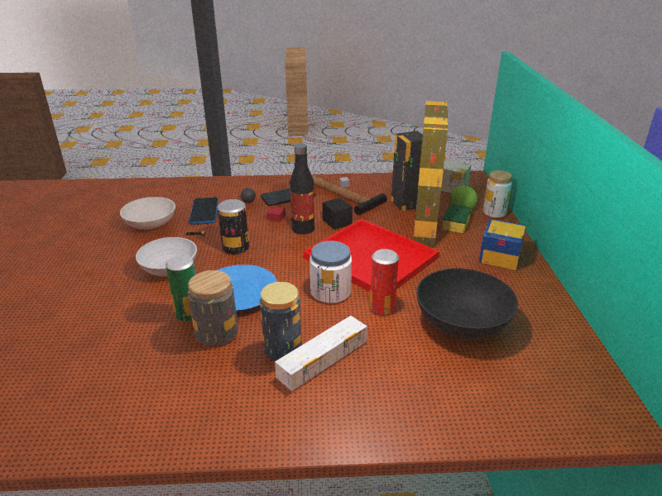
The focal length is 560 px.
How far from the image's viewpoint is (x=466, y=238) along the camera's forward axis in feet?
4.645

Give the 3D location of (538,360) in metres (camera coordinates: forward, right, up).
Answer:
(1.040, 0.388, -0.210)

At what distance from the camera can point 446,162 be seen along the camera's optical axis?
1649mm

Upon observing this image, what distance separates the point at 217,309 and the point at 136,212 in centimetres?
61.2

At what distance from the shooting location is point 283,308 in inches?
38.13

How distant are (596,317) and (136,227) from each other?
1.089 metres

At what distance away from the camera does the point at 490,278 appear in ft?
3.803

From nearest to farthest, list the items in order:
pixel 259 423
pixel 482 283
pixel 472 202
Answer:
pixel 259 423 → pixel 482 283 → pixel 472 202

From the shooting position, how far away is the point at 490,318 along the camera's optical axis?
113.0 centimetres

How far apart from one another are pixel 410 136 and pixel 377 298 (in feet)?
1.754

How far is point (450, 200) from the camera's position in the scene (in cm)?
152.2

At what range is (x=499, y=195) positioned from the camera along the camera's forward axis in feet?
4.798

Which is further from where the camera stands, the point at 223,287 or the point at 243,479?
the point at 223,287

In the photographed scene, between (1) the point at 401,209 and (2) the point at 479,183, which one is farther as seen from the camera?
(2) the point at 479,183

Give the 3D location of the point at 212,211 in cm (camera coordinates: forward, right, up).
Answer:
(152.6, -32.6, 10.1)

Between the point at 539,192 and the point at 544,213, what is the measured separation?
62mm

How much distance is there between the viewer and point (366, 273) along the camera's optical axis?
1.279m
